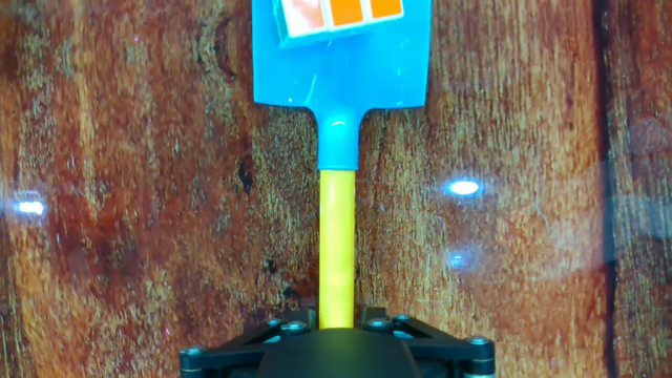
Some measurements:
Prompt: Compute the depth of point 546,321 in camera coordinates.
Response: 28.2 centimeters

Prompt: what depth is point 77,292 at
Response: 28.3 centimeters

Prompt: Depth reading at point 557,344?
Response: 28.2 centimeters

Prompt: From the camera, how far is point 452,122?
Response: 28.0 centimeters

Prompt: What depth does the camera see point 366,298 at?
Response: 28.2 centimeters

Prompt: Give the depth of point 26,246 relative to the camera.
Response: 28.2 centimeters

